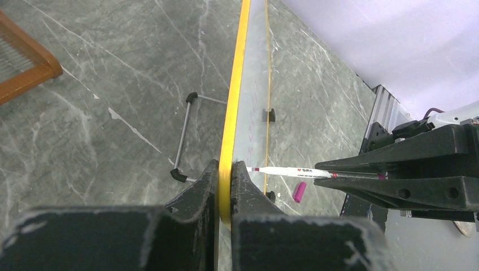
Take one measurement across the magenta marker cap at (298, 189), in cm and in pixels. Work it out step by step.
Actual size ≈ 4.1 cm
Edge pixels: (295, 201), (302, 181)
Size in pixels = √((302 − 295)² + (201 − 181)²) = 21 px
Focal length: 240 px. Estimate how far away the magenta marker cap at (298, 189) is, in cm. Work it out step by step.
Depth = focal length × actual size ÷ size in pixels = 240 × 4.1 ÷ 21 = 46.9 cm
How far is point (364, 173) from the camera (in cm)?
24.1
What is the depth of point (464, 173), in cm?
17.4
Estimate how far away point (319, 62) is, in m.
0.670
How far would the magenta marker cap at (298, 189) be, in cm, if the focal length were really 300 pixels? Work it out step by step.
Depth = focal length × actual size ÷ size in pixels = 300 × 4.1 ÷ 21 = 58.6 cm
